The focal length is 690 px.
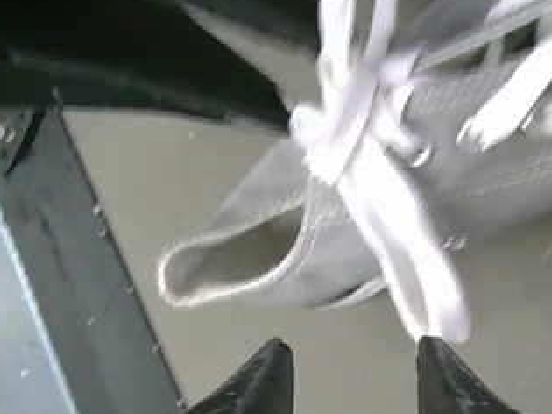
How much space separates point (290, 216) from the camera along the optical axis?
0.237 meters

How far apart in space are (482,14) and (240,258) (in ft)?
0.362

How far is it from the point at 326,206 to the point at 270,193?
53 mm

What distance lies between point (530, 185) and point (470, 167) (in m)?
0.015

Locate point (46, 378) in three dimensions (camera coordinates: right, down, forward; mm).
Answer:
(-161, 121, 501)

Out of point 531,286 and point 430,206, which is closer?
point 430,206

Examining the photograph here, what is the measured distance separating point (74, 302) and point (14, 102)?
0.304 metres

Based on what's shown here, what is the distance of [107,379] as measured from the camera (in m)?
0.436

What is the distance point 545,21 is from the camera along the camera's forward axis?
0.514ft

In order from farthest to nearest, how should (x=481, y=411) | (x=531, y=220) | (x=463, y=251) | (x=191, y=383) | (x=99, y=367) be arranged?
(x=99, y=367)
(x=191, y=383)
(x=463, y=251)
(x=531, y=220)
(x=481, y=411)

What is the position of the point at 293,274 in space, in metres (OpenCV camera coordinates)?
(0.005, 0.020, 0.205)

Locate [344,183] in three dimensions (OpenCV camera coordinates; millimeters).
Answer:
(18, -6, 175)

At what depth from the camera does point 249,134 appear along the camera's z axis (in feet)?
1.041

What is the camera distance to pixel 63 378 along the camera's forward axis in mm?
480

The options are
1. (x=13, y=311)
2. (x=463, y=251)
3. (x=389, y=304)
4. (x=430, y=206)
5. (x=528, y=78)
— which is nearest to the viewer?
(x=528, y=78)

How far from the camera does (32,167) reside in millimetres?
486

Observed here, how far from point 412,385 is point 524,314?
0.195 feet

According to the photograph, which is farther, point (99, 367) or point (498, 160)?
point (99, 367)

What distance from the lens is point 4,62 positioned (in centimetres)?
16.3

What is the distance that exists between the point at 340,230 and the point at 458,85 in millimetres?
52

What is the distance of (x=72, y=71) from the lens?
17.0 cm

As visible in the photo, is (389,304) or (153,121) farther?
(153,121)

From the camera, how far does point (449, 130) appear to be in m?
0.164
